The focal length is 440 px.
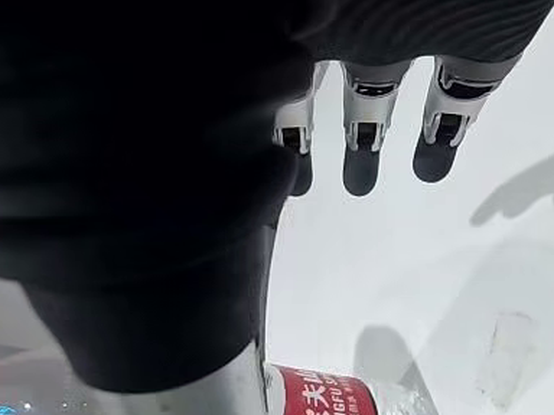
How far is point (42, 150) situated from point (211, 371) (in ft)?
0.11

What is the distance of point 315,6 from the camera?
0.05m

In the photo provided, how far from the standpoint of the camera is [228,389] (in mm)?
59

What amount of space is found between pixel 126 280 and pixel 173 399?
1.9 cm

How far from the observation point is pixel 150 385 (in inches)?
2.19

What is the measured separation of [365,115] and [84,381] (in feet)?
0.36

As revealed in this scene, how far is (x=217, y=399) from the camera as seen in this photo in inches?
2.31

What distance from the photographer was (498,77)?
99mm

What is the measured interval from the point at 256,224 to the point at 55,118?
2.3cm

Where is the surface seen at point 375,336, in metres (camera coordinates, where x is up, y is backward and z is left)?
(-0.077, -0.249, -0.059)

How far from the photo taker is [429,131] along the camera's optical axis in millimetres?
138

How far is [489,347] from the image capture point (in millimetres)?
171

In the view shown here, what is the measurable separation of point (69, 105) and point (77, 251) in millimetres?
15

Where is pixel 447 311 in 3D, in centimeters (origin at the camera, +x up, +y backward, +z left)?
(-5.0, -20.0, -8.2)

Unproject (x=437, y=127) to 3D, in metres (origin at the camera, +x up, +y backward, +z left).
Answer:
(0.024, -0.134, -0.049)

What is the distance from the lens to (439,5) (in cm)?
6.7

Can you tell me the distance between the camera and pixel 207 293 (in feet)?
0.18
